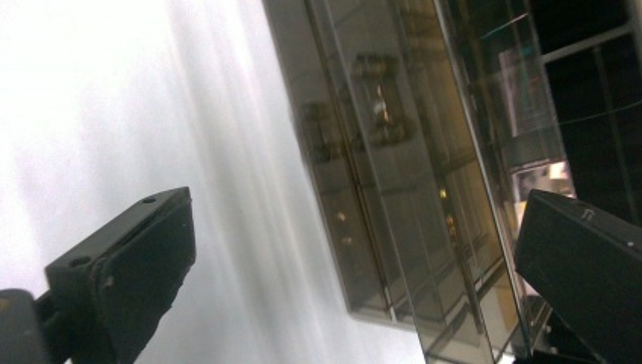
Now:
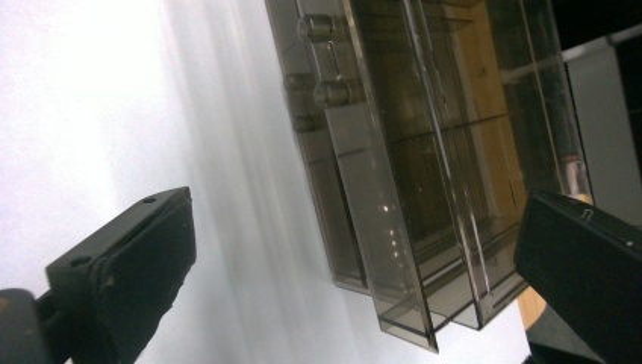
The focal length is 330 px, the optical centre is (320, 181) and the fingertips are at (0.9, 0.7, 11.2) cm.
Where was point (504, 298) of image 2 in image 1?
[539, 321]
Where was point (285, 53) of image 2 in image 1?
[293, 83]
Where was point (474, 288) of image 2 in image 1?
[520, 314]
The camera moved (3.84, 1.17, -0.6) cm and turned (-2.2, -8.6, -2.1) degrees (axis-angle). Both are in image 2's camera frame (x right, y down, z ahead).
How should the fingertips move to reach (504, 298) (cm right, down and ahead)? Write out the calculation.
Match in image 1: (539, 321)
Lens distortion: small
Corrected for the turn = (539, 321) rotated by (2.2, 8.6, 2.1) degrees = (608, 332)
Disparity in x = 608 − 504 = 104 px
Pixels from centre = 608 − 320 = 288 px
Depth = (focal length × move right − pixels from centre × move ahead) ÷ disparity = (330 × 3.84 − 288 × (-0.6)) ÷ 104 = (1267.2 − (-172.8)) ÷ 104 = 1440 ÷ 104 = 13.8 cm
Right of the camera = (x − centre x) × depth ÷ focal length = (504 − 320) × 13.8 ÷ 330 = 7.7 cm
Down from the camera = (y − centre y) × depth ÷ focal length = (298 − 181) × 13.8 ÷ 330 = 4.9 cm
Offset = (right, down, depth) − fingertips = (7.7, 4.9, 13.8) − (0.9, 0.7, 11.2) = (6.8, 4.2, 2.6) cm
Would the fingertips close on that exact spot? no
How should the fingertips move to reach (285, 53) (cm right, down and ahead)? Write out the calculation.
Match in image 1: (293, 83)
Lens distortion: small
Corrected for the turn = (293, 83) rotated by (2.2, 8.6, 2.1) degrees = (346, 69)
Disparity in x = 346 − 285 = 61 px
Pixels from centre = 346 − 320 = 26 px
Depth = (focal length × move right − pixels from centre × move ahead) ÷ disparity = (330 × 3.84 − 26 × (-0.6)) ÷ 61 = (1267.2 − (-15.6)) ÷ 61 = 1282.8 ÷ 61 = 21.0 cm
Right of the camera = (x − centre x) × depth ÷ focal length = (285 − 320) × 21.0 ÷ 330 = -2.2 cm
Down from the camera = (y − centre y) × depth ÷ focal length = (53 − 181) × 21.0 ÷ 330 = -8.1 cm
Offset = (right, down, depth) − fingertips = (-2.2, -8.1, 21.0) − (0.9, 0.7, 11.2) = (-3.1, -8.8, 9.8) cm
Would the fingertips close on that exact spot? no
